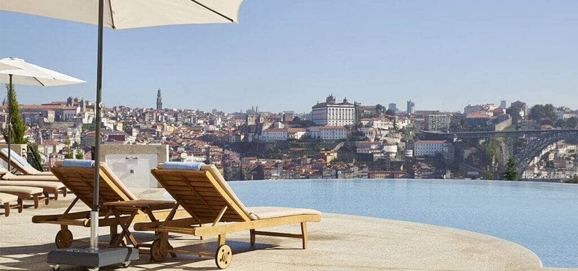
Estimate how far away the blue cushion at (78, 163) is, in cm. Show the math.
Opposite edges: (61, 162), (94, 164)
Actual size ≈ 24.3 cm
Apparent size = √((94 - 61)² + (164 - 162)²) = 33 px
Focal length ≈ 680 px
Distance from the camera = focal length × actual size / apparent size = 680 × 24.3 / 33 = 500.7 cm
